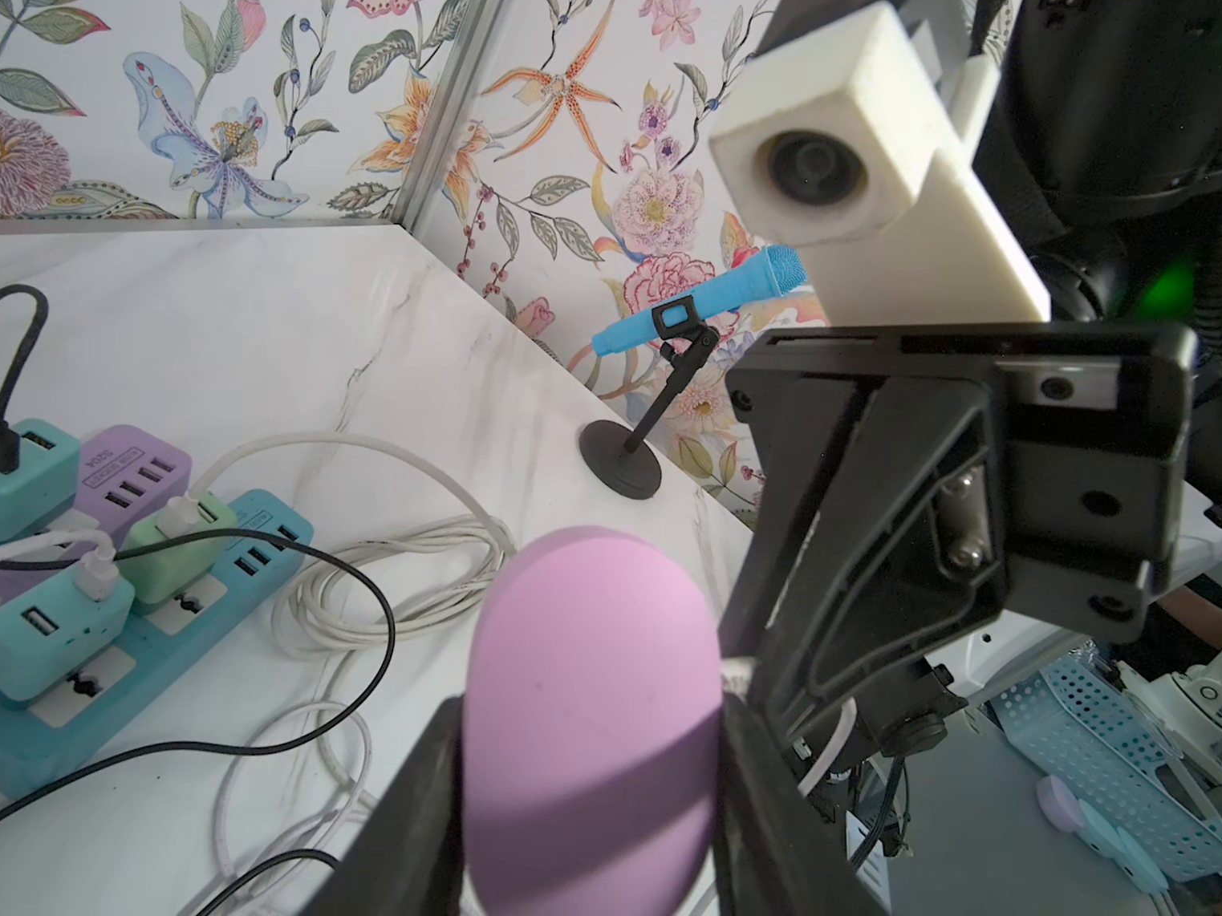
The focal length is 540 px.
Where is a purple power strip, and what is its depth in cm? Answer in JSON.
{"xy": [149, 472], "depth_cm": 31.5}
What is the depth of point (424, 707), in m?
0.34
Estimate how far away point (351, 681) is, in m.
0.32
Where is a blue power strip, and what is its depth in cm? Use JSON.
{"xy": [32, 743], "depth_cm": 21.3}
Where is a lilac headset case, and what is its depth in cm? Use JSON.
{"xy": [594, 663], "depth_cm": 7.0}
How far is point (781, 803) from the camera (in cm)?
6.8
